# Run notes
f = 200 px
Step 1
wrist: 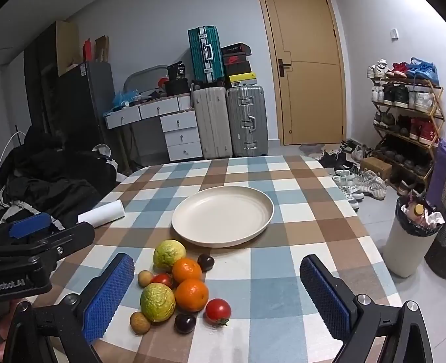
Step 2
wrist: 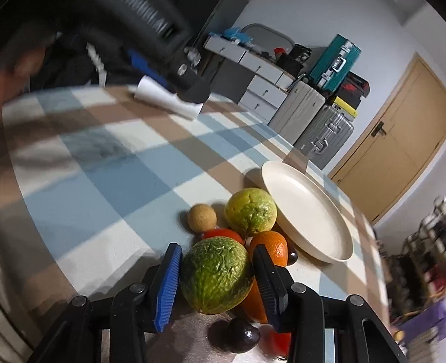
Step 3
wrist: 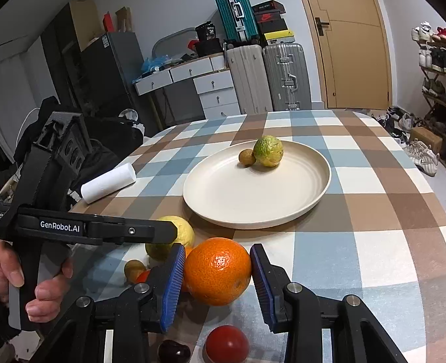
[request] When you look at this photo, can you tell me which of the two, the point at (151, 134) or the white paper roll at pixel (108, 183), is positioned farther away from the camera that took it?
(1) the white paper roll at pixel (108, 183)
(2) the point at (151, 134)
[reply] 2
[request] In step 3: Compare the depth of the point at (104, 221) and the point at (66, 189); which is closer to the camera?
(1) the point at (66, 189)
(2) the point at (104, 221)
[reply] 2
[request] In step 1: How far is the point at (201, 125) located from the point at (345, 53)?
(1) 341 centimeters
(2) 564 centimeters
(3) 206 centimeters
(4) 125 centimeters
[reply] 3
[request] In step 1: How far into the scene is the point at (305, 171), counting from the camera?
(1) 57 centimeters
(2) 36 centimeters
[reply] 1
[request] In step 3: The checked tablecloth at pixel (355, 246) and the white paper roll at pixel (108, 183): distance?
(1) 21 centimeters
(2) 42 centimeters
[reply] 2
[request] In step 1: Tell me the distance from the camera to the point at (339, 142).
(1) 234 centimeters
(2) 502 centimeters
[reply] 1
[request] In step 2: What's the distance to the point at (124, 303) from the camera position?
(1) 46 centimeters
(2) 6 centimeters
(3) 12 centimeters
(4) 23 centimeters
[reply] 2
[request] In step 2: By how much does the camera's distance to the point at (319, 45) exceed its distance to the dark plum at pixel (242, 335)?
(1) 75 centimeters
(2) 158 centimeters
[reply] 2
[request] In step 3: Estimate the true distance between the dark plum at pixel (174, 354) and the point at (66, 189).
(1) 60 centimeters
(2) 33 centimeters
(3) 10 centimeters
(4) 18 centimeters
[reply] 4
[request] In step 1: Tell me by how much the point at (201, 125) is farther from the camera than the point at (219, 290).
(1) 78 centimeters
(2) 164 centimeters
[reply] 2
